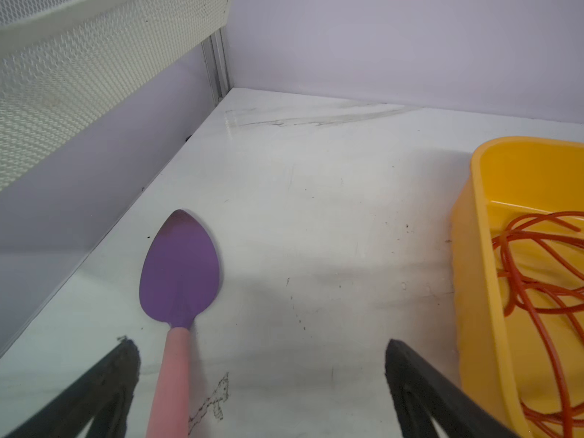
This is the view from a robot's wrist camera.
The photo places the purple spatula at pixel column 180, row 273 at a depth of 21.4 cm.
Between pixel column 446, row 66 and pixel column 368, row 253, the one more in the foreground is pixel column 368, row 253.
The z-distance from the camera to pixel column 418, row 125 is 35.7 cm.
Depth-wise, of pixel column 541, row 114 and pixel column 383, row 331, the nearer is pixel column 383, row 331.
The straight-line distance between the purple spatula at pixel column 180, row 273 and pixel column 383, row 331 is 17.4 cm.
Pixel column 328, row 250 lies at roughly 23.9 cm from the camera.
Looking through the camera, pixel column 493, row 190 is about 25.7 cm away.
